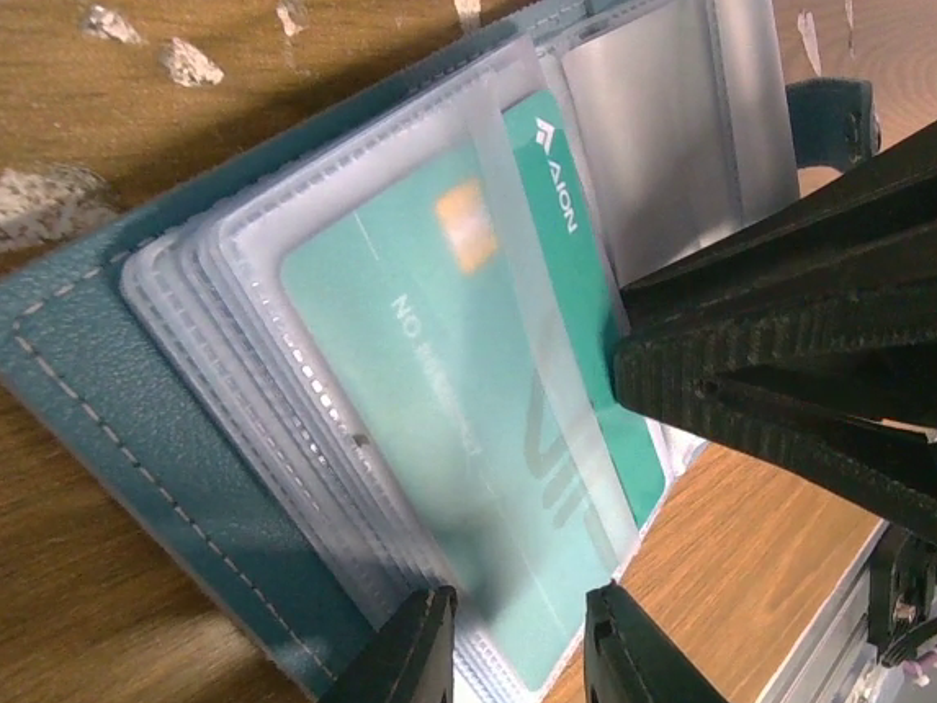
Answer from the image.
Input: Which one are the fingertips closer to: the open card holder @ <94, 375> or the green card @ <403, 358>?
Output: green card
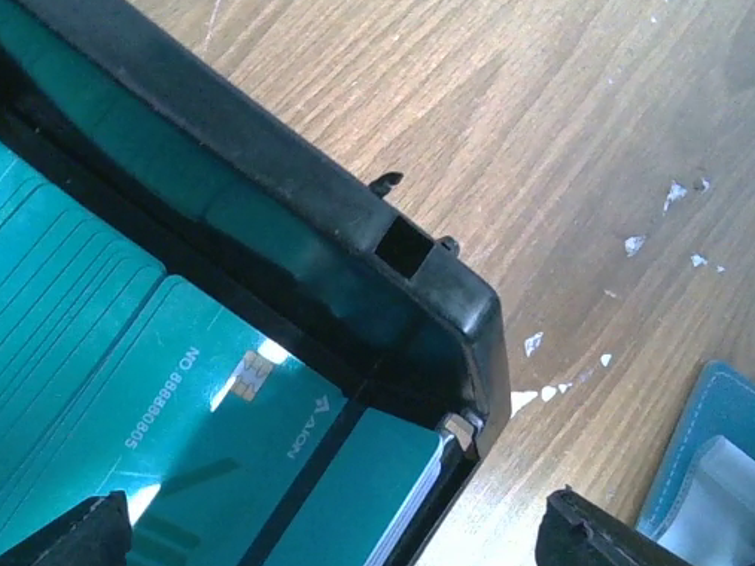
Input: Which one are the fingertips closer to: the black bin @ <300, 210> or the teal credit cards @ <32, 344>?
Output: black bin
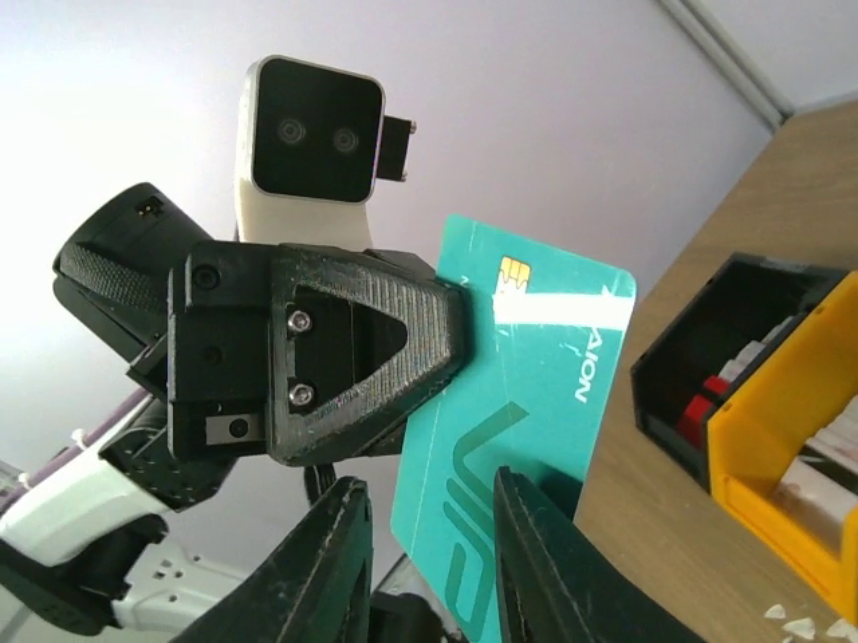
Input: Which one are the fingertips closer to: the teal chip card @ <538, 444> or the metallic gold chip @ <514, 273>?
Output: teal chip card
